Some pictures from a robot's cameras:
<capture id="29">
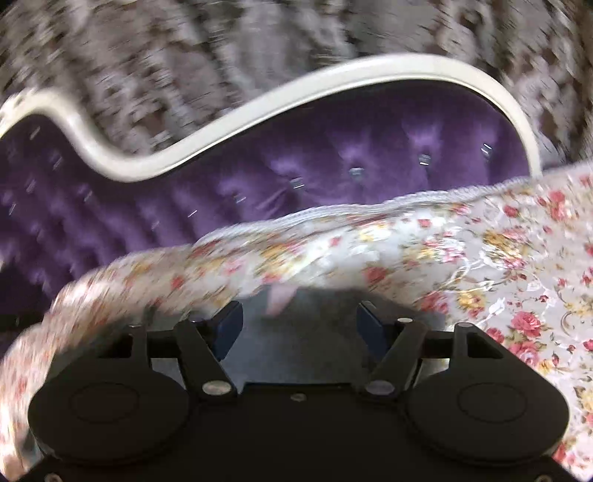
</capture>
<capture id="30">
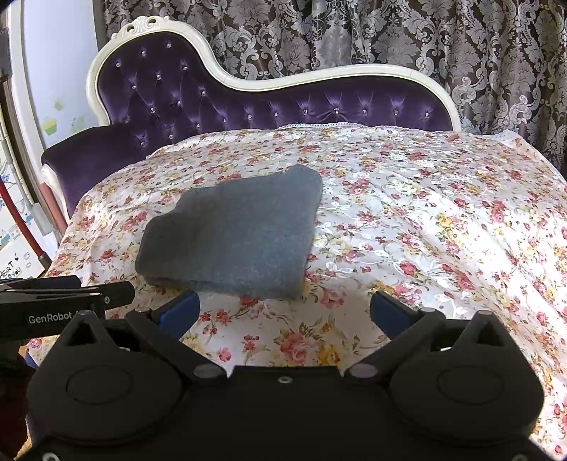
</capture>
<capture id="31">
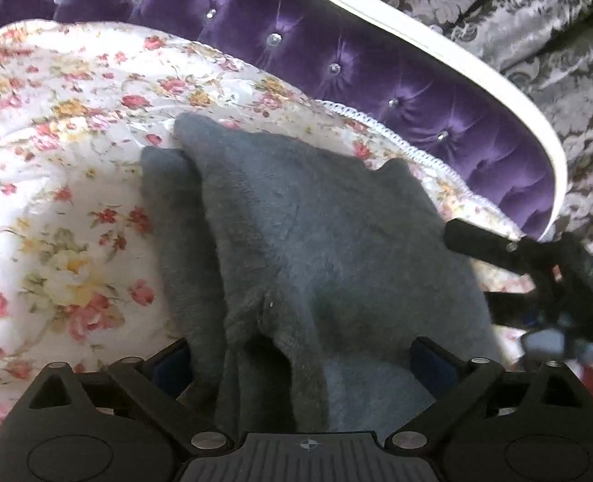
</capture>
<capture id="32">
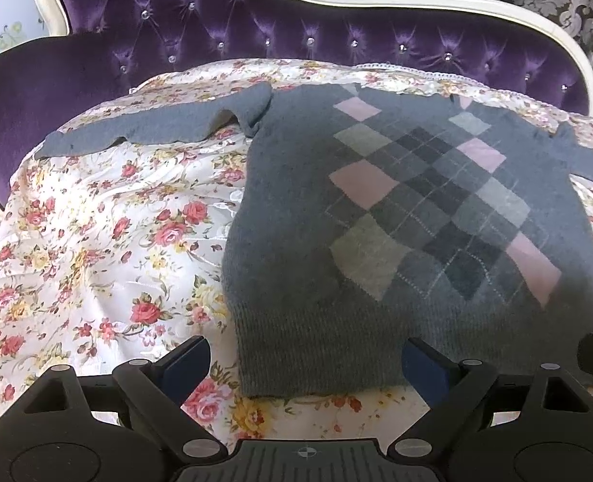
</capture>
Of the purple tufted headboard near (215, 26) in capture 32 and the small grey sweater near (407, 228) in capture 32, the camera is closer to the small grey sweater.
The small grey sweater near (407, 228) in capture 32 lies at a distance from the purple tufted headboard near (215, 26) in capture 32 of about 639 millimeters.
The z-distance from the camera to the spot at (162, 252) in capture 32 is 269 millimeters.
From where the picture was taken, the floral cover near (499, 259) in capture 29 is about 208 millimeters away.
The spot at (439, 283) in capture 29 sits 216 millimeters from the camera.
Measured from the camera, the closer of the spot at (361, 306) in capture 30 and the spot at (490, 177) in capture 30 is the spot at (361, 306) in capture 30.
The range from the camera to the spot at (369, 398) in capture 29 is 54 millimeters.
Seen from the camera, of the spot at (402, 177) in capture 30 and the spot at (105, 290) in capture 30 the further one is the spot at (402, 177) in capture 30.
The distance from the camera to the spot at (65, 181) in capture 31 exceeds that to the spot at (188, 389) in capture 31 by 43 millimeters.
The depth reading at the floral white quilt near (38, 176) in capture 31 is 144 millimeters.
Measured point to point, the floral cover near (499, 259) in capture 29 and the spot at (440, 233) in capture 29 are 75 millimeters apart.
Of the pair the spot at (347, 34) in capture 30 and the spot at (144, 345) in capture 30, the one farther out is the spot at (347, 34) in capture 30.
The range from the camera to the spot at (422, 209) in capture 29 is 296 millimeters.
